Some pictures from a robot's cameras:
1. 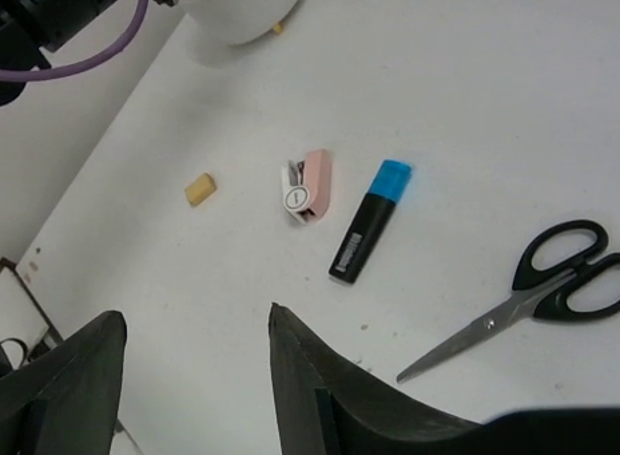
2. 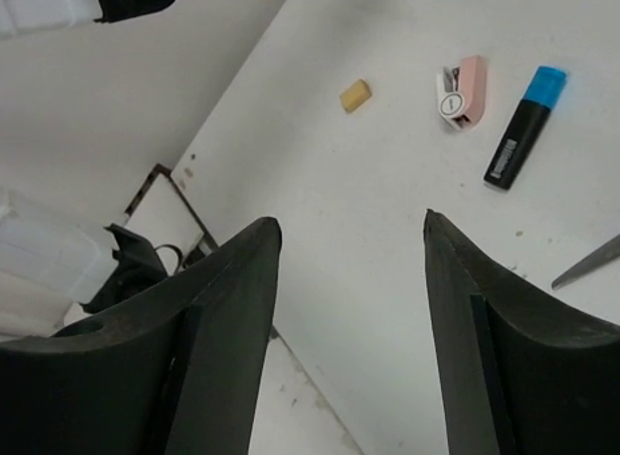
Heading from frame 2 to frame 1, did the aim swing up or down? Up.
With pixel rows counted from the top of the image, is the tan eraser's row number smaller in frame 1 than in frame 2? No.
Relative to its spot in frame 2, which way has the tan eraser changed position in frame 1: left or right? Left.
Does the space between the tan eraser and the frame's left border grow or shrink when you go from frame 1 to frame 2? Grow.
